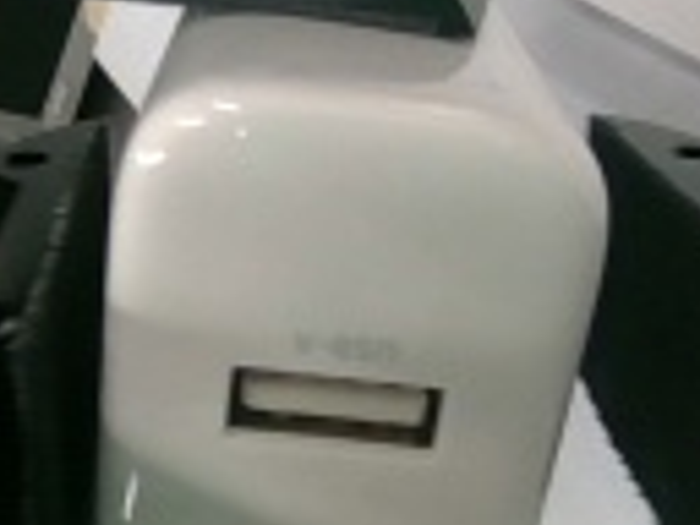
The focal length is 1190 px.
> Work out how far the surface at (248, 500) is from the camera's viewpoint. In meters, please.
About 0.063 m.
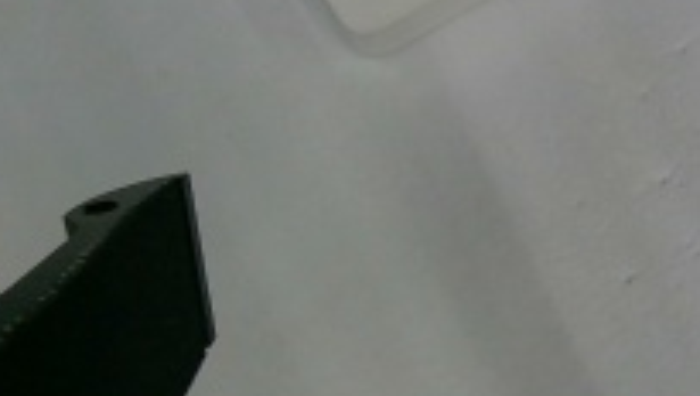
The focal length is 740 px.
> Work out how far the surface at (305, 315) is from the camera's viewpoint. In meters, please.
About 0.235 m.
